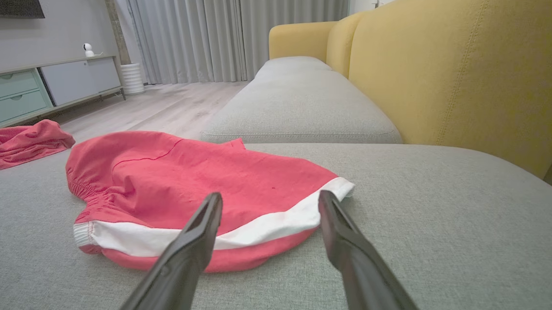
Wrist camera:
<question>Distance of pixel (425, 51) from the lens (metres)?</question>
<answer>approximately 0.619m</answer>
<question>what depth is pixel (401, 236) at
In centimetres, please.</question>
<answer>approximately 22.3cm</answer>
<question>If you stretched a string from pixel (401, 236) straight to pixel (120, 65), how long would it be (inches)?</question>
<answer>approximately 134.8in</answer>
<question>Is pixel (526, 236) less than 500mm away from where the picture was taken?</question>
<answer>yes</answer>
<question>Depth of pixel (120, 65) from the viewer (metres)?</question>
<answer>approximately 2.810m</answer>
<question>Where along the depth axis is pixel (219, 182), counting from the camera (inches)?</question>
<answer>approximately 10.8in</answer>
